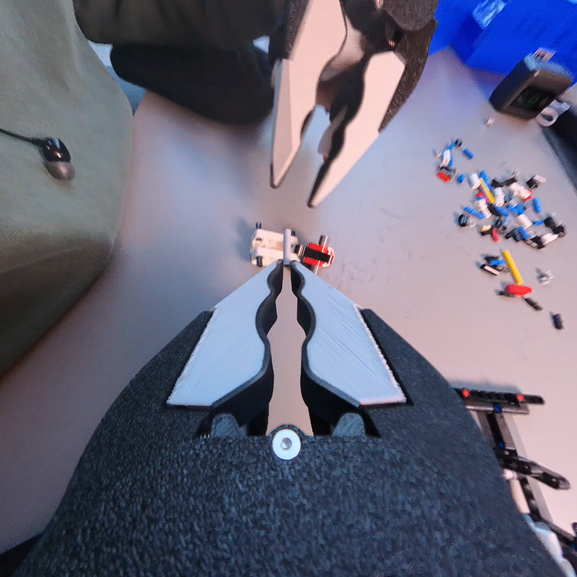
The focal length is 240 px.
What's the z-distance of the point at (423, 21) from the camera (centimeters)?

I'd say 14.6 cm.

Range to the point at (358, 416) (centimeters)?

Around 6.0 cm.

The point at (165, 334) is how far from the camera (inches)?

I'd estimate 6.7 in.

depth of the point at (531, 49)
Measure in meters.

0.423 m.

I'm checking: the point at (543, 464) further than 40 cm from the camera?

No

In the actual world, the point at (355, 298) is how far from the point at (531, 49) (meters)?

Roughly 0.601 m in a straight line.

